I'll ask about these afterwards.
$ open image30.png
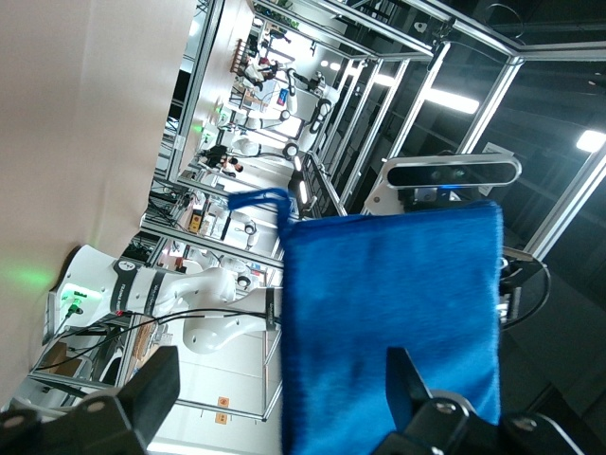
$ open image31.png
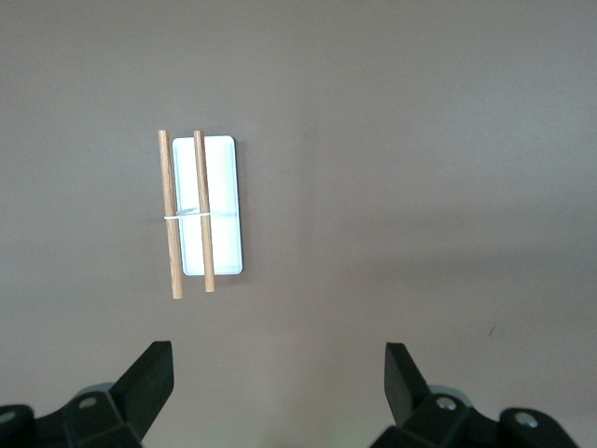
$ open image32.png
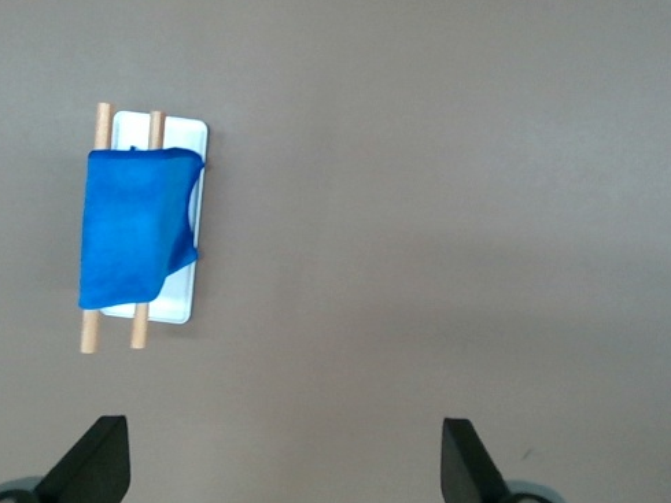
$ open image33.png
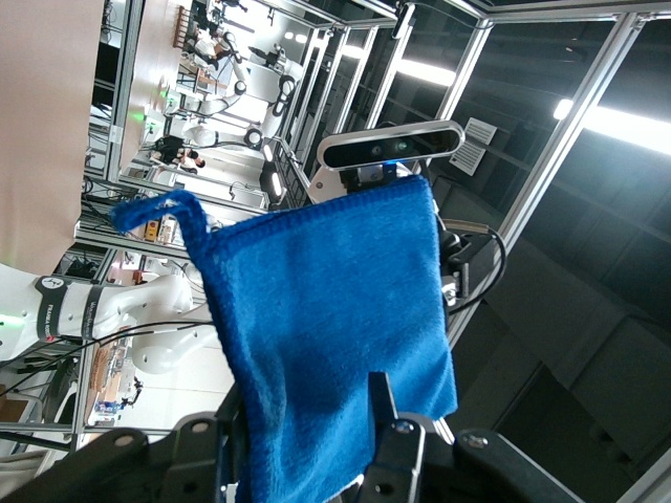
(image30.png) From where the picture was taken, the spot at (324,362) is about 182 mm away.
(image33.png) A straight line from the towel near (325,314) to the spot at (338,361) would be 21 mm long.
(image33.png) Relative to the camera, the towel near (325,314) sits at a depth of 161 mm.
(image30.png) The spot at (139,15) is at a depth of 801 mm.
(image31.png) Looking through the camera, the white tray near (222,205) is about 635 mm away.
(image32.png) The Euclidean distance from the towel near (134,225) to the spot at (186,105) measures 179 mm.
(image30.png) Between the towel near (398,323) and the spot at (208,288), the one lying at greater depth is the spot at (208,288).
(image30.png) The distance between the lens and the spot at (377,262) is 188 mm.
